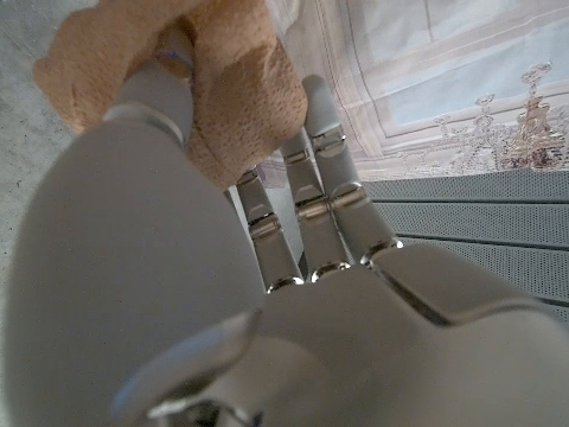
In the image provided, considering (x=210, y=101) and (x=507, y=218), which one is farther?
(x=507, y=218)

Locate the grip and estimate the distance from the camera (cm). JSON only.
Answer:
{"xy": [223, 82], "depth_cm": 10.4}

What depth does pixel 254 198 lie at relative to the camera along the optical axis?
0.14 metres

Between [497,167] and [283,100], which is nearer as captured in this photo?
[283,100]

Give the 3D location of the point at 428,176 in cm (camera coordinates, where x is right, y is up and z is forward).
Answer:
(29.8, 7.2, 60.2)

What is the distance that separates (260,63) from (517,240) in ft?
4.49

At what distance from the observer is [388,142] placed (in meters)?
0.55

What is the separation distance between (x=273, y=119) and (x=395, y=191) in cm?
152.1

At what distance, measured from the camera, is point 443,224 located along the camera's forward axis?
1.29m

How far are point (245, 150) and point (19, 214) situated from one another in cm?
71.5

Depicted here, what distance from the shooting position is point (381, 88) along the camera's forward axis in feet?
1.50

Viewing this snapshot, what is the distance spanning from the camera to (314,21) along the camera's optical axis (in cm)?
45.0

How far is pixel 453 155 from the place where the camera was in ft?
1.75

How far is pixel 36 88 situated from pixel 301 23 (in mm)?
611

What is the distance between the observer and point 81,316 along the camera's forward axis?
0.132ft

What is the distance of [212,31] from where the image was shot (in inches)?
3.77

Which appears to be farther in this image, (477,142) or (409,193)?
(409,193)

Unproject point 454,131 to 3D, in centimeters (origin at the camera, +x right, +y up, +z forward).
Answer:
(28.1, 12.7, 48.8)
